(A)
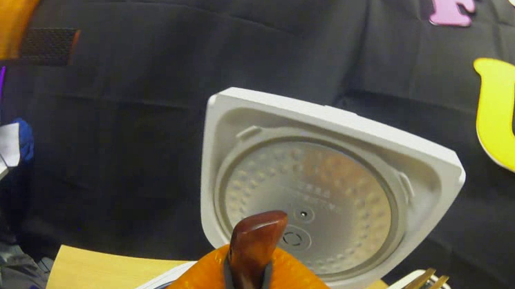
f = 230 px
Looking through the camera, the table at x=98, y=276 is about 37 cm away.
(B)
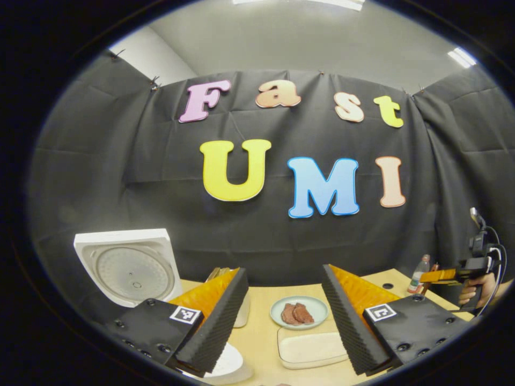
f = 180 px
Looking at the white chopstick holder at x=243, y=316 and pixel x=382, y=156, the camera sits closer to the white chopstick holder at x=243, y=316.
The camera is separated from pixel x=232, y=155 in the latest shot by 86 cm.
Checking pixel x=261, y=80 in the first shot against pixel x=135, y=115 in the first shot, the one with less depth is pixel x=135, y=115 in the first shot.
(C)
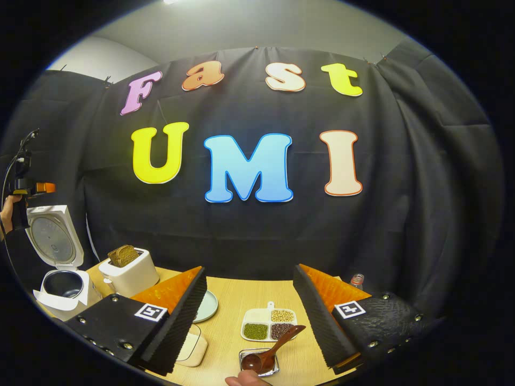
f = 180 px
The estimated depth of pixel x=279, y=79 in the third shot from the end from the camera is 87 cm.
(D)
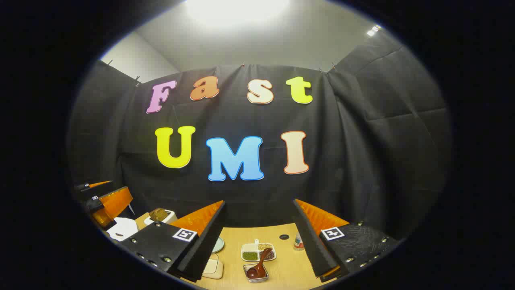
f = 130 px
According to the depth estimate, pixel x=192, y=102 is 78 cm from the camera.
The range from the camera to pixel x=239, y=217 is 71 cm.
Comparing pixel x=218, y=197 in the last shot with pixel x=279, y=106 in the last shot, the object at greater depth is pixel x=279, y=106 in the last shot.
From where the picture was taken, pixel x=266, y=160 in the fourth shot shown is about 77 cm away.
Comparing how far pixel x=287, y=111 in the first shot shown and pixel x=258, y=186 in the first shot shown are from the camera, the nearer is pixel x=287, y=111 in the first shot shown.
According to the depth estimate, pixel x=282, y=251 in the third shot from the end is 81 cm from the camera.
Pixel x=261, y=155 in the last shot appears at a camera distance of 78 cm.
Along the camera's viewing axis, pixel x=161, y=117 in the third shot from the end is 89 cm out.
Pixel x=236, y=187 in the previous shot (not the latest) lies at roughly 65 cm from the camera.
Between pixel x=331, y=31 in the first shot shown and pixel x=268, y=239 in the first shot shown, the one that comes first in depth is pixel x=268, y=239 in the first shot shown.
